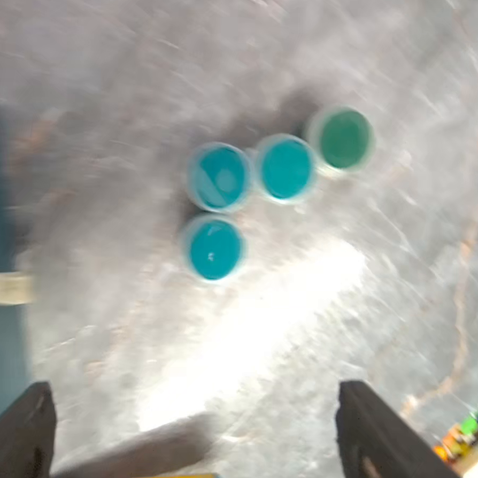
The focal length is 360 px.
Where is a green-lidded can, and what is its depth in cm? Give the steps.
Position in the image: (338, 132)
Edge pixels: (328, 107), (354, 170)
Apparent span = √((354 − 328)² + (170 − 107)²) = 68 px
True span ≈ 3.3 cm
Distance from the camera = focal length × true span / apparent span = 360 × 3.3 / 68 = 17.5 cm
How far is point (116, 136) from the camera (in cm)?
21.1
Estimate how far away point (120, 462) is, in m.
0.22
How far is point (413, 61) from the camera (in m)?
0.22
